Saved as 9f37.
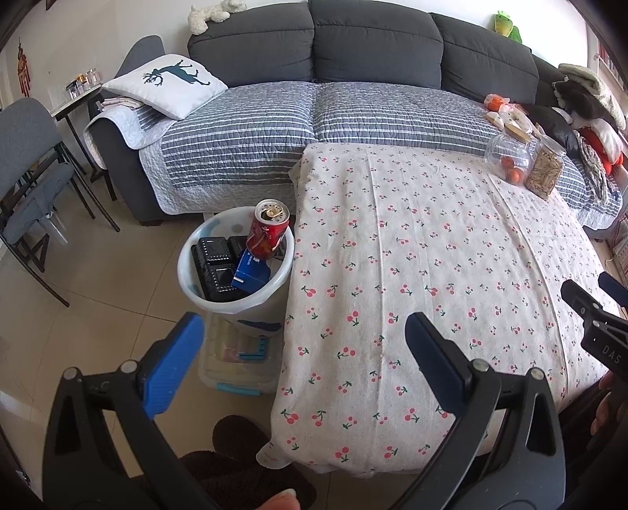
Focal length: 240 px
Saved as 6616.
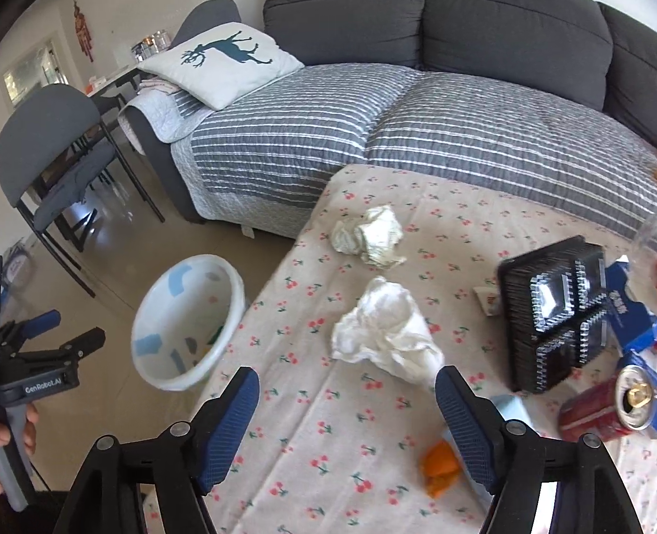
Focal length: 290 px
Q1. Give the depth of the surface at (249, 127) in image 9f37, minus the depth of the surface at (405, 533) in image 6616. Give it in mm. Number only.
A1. 410

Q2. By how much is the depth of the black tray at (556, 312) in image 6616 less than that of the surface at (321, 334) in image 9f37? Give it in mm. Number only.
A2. 99

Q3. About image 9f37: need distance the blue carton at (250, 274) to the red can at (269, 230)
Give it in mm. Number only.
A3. 72

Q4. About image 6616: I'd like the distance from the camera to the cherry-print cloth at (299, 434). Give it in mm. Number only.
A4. 209

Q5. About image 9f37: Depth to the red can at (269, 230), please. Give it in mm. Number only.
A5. 323

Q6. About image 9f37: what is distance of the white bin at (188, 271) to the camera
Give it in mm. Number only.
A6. 354

